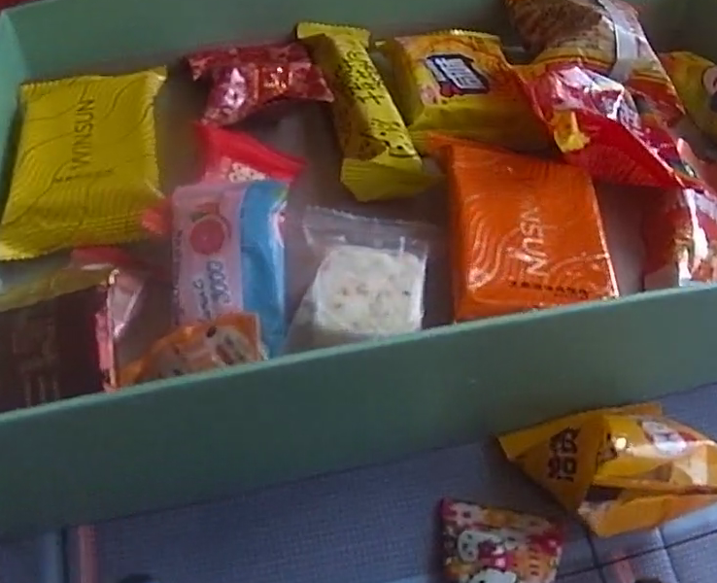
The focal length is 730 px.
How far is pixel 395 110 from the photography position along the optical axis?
0.29m

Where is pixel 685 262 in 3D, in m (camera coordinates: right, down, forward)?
(0.121, -0.014, 0.251)

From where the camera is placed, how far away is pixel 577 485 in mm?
189

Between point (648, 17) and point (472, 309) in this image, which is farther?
point (648, 17)

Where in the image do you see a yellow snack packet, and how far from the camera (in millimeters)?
(626, 463), 176 millimeters

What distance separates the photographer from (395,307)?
0.735ft

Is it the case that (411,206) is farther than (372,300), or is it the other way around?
(411,206)

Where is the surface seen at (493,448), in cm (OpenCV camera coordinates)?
(4.1, 4.8, 21.5)

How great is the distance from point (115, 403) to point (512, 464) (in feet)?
0.39

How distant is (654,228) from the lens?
0.27 metres

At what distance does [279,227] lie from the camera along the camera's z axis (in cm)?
23.0

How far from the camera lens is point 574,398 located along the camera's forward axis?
21.4 centimetres

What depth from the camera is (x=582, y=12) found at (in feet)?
1.07

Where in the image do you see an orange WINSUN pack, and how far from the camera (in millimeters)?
(529,230), 247 millimeters

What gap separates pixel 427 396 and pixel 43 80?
10.28 inches

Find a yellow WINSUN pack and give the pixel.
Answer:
(82,167)

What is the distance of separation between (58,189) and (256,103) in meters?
0.09

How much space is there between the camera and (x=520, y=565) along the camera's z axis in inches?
6.96

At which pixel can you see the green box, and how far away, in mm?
(286, 415), 177 mm

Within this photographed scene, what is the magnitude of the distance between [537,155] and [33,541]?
0.25 metres

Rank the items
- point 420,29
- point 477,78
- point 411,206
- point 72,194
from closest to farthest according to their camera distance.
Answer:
point 72,194 < point 411,206 < point 477,78 < point 420,29
